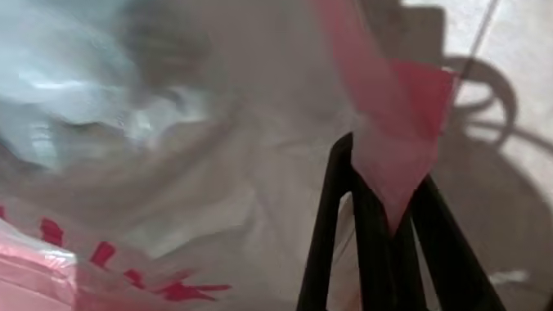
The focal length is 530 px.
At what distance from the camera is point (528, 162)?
14.39 inches

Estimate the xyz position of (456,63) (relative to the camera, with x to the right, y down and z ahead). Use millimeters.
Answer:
(124, -63, 354)

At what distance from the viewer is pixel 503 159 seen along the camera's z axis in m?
0.37

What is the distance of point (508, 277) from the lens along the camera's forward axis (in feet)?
1.29

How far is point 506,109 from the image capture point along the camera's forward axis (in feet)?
1.17

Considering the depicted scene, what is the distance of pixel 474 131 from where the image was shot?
365 mm

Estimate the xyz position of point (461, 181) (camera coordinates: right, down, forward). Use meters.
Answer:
(0.137, 0.019, 0.378)

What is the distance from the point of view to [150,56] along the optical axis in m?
0.33

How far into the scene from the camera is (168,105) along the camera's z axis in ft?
1.11

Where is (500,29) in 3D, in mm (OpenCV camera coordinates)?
(150, -84, 341)

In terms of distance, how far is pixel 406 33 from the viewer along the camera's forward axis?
0.35 meters

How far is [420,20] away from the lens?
34.9 cm
